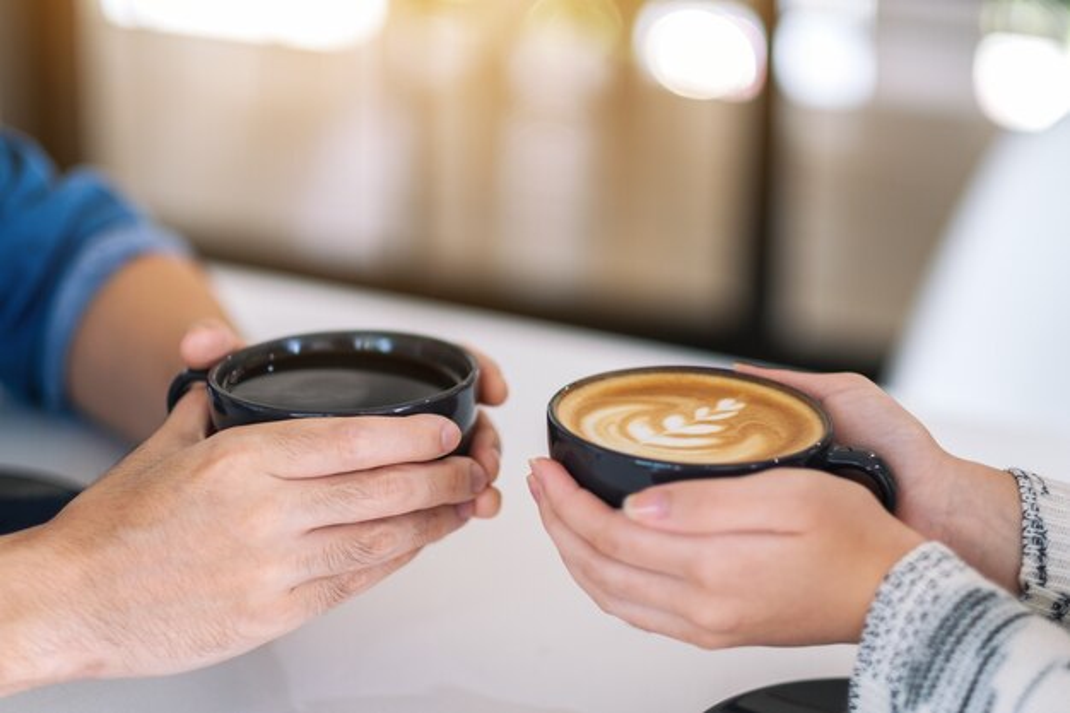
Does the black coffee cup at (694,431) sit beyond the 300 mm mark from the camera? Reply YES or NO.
YES.
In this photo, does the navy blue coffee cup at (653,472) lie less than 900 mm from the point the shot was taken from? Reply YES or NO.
YES.
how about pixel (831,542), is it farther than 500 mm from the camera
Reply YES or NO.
YES.
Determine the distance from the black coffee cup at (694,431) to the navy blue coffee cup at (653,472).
58 mm.
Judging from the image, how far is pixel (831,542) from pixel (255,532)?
198 mm.
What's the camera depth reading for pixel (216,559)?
725 mm.
